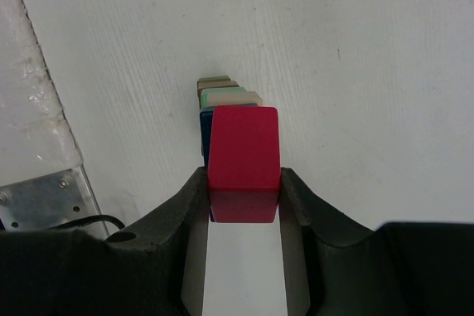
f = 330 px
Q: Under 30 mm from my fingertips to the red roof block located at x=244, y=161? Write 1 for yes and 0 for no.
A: 1
